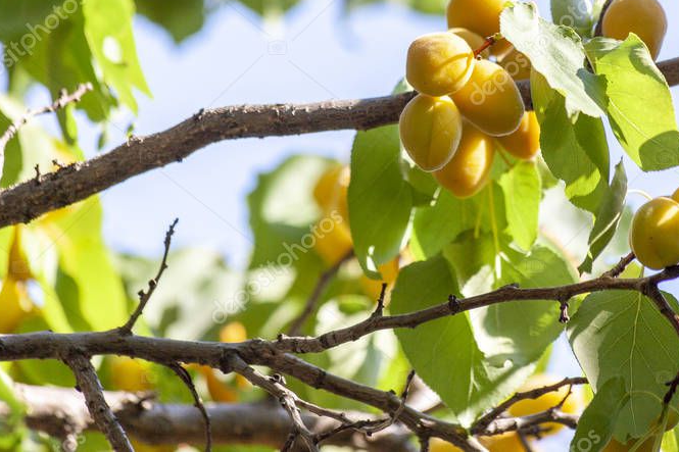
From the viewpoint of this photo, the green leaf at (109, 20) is 92.5 cm away.
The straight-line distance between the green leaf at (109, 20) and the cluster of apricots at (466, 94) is 25.4 cm.
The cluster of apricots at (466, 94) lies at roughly 77.5 cm from the camera.
